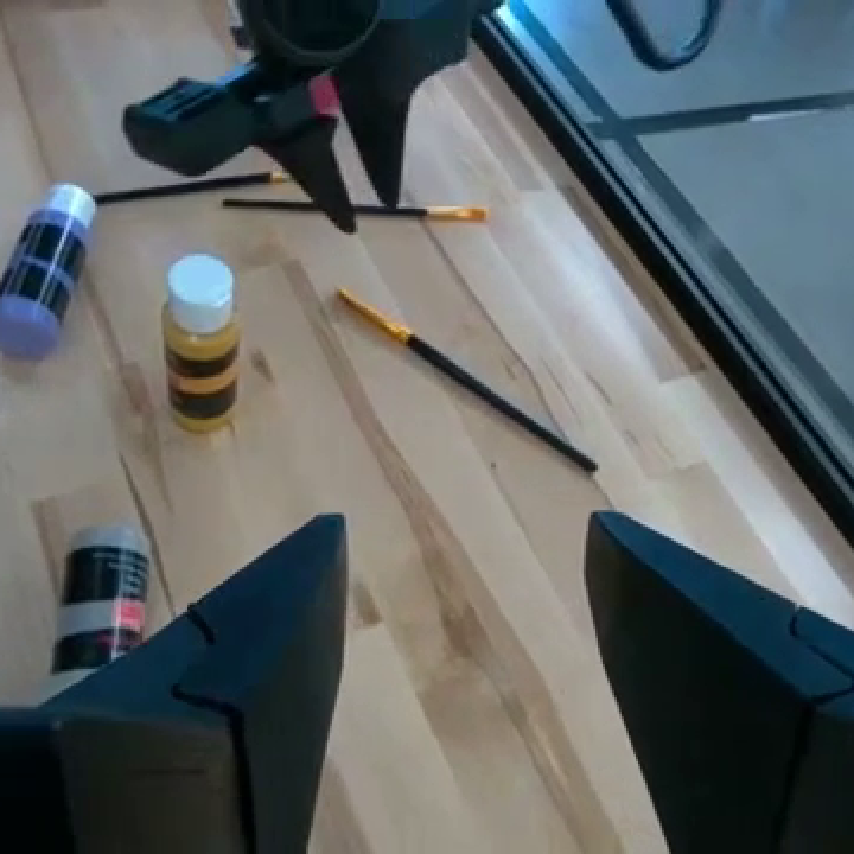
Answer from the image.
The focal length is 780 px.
Depth-wise, along the approach, the yellow bottle at (202, 345) lies in front of the fingers by 23.0 centimetres.
Along the camera's viewing axis, the brush at (463, 378) is 44.1 centimetres out.
